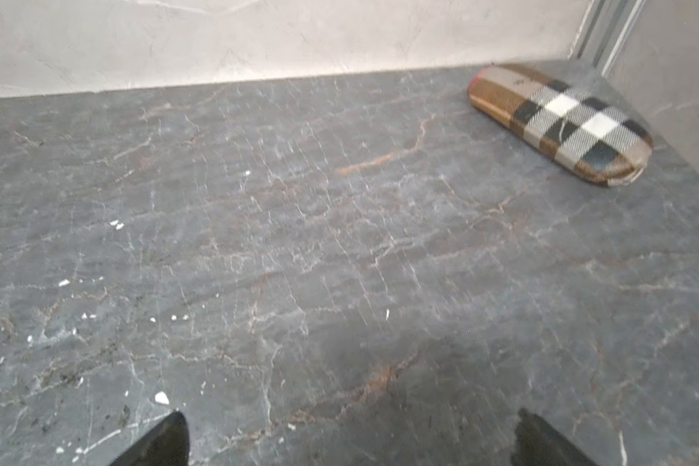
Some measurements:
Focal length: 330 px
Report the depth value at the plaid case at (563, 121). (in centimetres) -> 26.2cm.
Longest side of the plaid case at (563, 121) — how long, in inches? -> 6.2in.
